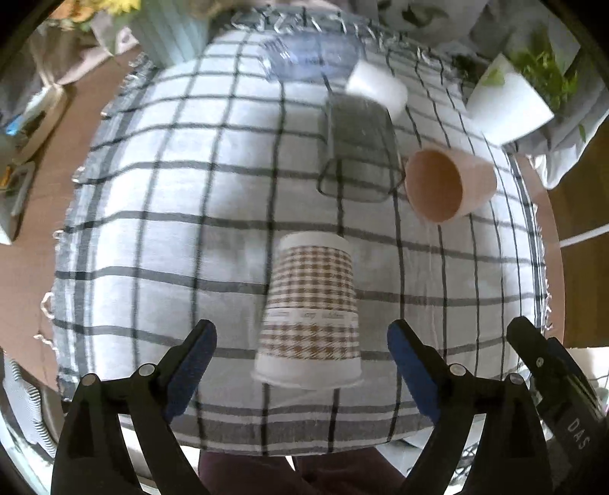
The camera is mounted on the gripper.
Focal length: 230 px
Operator: How far is the spot at pixel x=212, y=241 from where the picture was taken, in inches? Roughly is fine. Just the number.
Robot: 7
Operator: Compute the depth of the brown houndstooth paper cup at x=310, y=308 in camera coordinates. In inches, please. Roughly is fine. Just the number.
Robot: 5
Operator: How far away from the viewer does the pink cup at x=449, y=184 sit, in inches? Roughly is fine. Just the number.
Robot: 7
Operator: What's the distance from my viewpoint to the spot at pixel x=171, y=79, in inches? Roughly is fine. Just the number.
Robot: 8
Operator: Is the spot at pixel x=321, y=99 more than 5.3 in from where the picture was taken? True or false?
Robot: True
Operator: Length of the straight line joining the white cup at x=377, y=87 and the brown houndstooth paper cup at x=310, y=308, in inches? Roughly is fine. Just the number.
Robot: 8
Operator: Is the distance from the camera to the spot at pixel x=408, y=307 greater than the distance to the spot at pixel x=306, y=434? True or false?
Robot: True
